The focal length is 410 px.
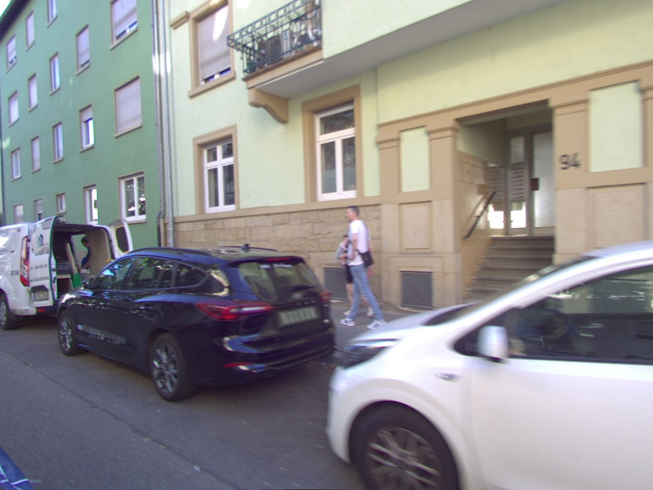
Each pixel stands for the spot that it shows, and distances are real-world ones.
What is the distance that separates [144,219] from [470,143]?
1000 cm

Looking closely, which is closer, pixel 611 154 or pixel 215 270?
pixel 215 270

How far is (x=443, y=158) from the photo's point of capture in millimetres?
6494

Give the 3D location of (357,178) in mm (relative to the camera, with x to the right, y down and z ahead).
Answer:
(571, -1204, 7615)

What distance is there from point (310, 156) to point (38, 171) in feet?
57.3

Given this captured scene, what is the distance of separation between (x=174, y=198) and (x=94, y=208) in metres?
5.71

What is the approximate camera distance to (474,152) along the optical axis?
7.26 meters

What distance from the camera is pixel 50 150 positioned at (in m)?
18.0

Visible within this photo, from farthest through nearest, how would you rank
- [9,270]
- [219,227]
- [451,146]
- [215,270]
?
[219,227] → [9,270] → [451,146] → [215,270]

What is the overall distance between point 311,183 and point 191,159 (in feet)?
14.5

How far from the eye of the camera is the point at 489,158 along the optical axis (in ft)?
26.1

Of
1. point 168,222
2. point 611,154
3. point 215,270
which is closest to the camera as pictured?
point 215,270

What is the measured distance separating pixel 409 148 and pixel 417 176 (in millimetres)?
492

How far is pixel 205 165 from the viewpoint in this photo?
35.8ft

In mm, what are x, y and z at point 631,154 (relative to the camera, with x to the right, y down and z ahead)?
(3700, -1063, 5108)

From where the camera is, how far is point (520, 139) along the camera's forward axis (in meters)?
8.77

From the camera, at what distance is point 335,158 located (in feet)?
28.9

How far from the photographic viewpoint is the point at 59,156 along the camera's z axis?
1754 cm

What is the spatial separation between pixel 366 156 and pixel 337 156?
1364 mm

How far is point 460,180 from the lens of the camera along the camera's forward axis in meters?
6.65

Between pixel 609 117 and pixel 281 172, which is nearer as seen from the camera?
pixel 609 117

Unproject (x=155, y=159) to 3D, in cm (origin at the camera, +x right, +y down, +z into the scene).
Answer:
(-522, -252, 1220)
